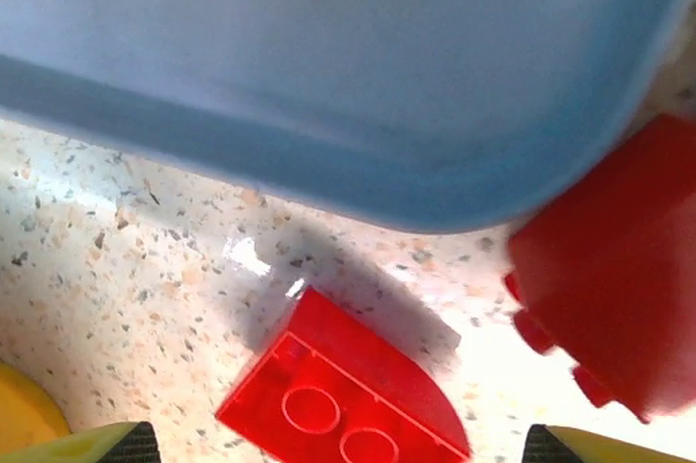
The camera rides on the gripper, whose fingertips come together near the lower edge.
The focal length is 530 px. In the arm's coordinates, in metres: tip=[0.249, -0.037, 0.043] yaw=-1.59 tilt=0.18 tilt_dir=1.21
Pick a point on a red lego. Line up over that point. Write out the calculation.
Red lego: pixel (334, 401)
Spot straight below the gripper: (356, 383)
Offset right in the picture ≈ -0.005 m
Offset up in the picture ≈ -0.003 m
Picture right, in the arm's axes = (cos(yaw), sin(yaw)) = (cos(-1.59), sin(-1.59)) = (-0.019, -1.000)
Picture up, in the arm's axes = (-sin(yaw), cos(yaw)) = (1.000, -0.019)
Move = offset right × picture right + offset up × picture up = -0.005 × (-0.019, -1.000) + (-0.003) × (1.000, -0.019) = (-0.003, 0.005) m
Goal = tip + move = (0.249, -0.037) + (-0.003, 0.005) = (0.246, -0.032) m
Distance to move = √((-0.003)² + 0.005²) = 0.006 m
Lined up to begin with (within 0.02 m)? 0.006 < 0.02, so yes
